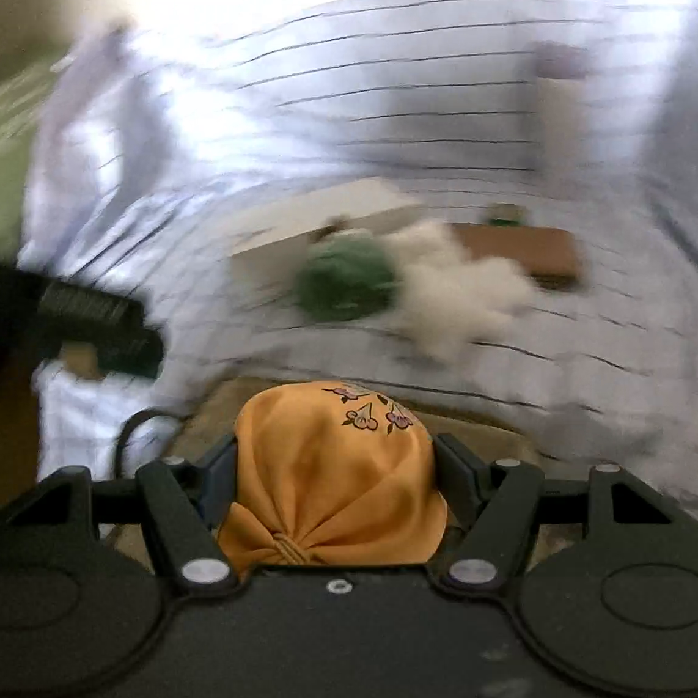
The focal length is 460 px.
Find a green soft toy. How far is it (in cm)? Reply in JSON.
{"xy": [346, 285], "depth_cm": 34.5}
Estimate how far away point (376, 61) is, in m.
0.528
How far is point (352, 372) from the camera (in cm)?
30.7
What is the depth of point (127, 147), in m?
0.522
